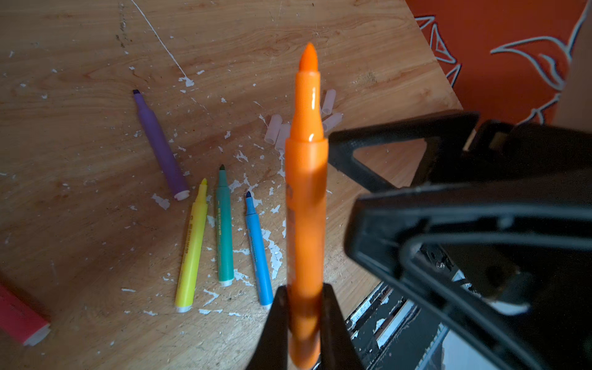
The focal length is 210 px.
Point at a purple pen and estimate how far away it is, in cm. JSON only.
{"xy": [149, 121], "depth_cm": 22.1}
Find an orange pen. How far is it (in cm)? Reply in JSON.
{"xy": [307, 144], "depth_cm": 6.4}
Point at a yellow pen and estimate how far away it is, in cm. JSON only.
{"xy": [186, 288], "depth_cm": 20.0}
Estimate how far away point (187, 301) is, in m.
0.201
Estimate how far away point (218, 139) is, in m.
0.255
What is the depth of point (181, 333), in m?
0.200
